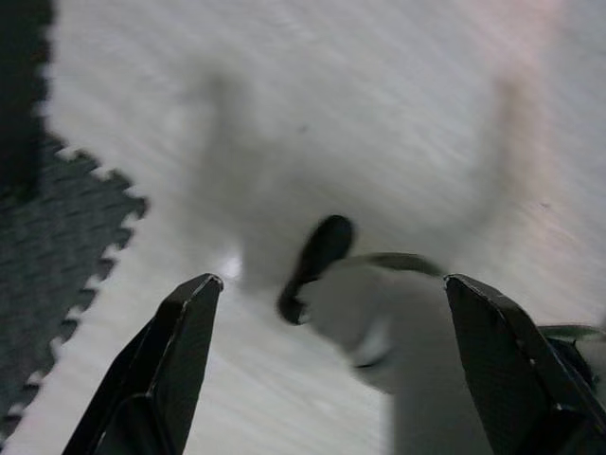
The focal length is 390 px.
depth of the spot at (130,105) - 555 millimetres
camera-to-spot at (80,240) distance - 546 millimetres
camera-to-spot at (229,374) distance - 615 millimetres
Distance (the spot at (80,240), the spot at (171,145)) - 186 millimetres
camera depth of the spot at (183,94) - 565 millimetres
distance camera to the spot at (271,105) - 590 millimetres
